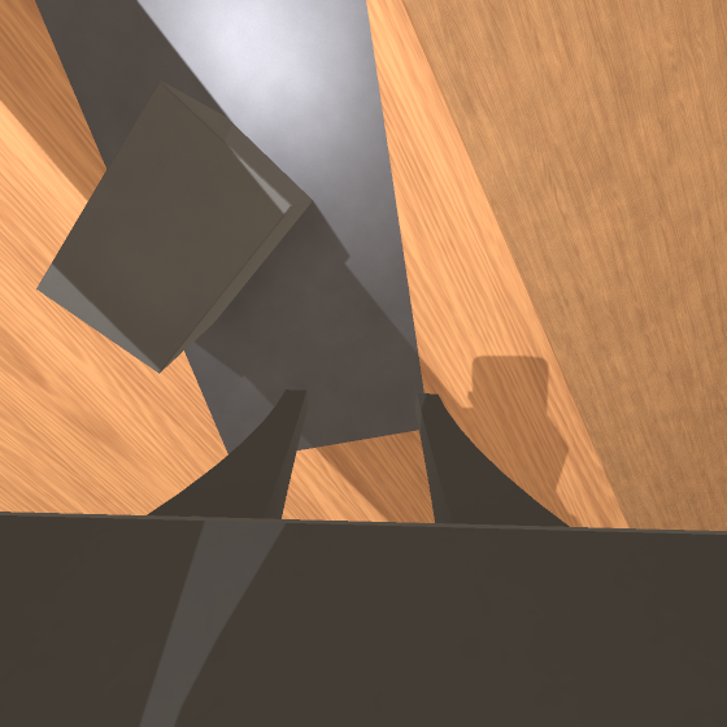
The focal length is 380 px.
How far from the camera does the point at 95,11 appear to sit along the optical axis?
23.7 cm

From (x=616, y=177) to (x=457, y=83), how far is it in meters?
0.470

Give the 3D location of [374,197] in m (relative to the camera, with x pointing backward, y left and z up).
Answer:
(-0.283, -0.008, 0.123)

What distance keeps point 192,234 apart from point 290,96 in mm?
132

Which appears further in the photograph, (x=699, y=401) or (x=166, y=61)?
(x=699, y=401)

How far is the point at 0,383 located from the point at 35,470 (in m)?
0.099

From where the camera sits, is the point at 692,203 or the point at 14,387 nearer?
the point at 14,387

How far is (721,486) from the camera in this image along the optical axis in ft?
4.627

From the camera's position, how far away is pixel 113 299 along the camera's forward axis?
8.39 inches

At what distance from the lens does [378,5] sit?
0.239 metres

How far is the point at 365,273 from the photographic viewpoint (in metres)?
0.306

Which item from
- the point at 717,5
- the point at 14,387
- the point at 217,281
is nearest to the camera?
the point at 217,281

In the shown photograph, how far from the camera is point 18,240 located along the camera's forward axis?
29.4 centimetres

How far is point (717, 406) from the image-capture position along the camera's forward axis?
49.89 inches

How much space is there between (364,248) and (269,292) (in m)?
0.085

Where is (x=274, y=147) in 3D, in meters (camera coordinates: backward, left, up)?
(-0.269, 0.063, 0.153)

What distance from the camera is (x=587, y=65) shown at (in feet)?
2.881

